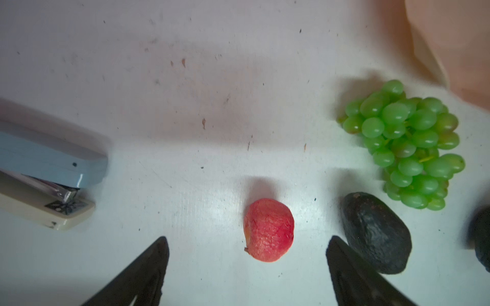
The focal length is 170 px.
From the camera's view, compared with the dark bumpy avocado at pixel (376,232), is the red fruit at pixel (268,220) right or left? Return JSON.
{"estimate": "left"}

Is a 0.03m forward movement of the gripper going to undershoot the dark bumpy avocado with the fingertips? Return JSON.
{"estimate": true}

